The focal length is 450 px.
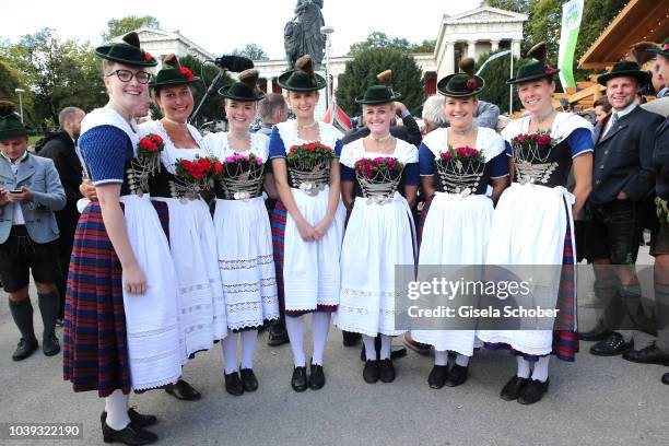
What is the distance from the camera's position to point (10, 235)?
4.46 m

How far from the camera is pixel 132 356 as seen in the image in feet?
8.84

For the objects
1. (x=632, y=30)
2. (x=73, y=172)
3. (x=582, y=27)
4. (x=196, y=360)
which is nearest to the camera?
(x=196, y=360)

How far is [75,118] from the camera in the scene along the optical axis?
221 inches

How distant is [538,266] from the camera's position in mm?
3311

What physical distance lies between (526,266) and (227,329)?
229 centimetres

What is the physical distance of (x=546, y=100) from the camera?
3.42 meters

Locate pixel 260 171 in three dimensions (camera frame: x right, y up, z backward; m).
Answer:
(-0.58, 0.41, -3.55)

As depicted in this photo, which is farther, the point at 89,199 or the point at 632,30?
the point at 632,30

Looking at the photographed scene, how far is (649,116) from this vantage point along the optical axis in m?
4.00

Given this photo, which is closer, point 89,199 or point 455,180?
point 89,199

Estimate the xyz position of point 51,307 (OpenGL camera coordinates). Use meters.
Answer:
(-2.94, -0.88, -4.72)

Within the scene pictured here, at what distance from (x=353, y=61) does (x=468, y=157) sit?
3669cm

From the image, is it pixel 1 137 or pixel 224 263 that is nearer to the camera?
pixel 224 263

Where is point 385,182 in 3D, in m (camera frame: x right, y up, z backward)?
(0.41, 0.33, -3.63)

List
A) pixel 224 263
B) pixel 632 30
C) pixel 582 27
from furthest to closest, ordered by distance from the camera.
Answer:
pixel 582 27 > pixel 632 30 > pixel 224 263

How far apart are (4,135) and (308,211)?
10.4ft

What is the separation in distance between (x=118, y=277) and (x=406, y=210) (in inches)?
85.9

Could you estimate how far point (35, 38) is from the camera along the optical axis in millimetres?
59750

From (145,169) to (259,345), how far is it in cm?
246

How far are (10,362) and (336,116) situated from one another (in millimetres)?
5467

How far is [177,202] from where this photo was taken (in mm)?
3152

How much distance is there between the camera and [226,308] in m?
3.42
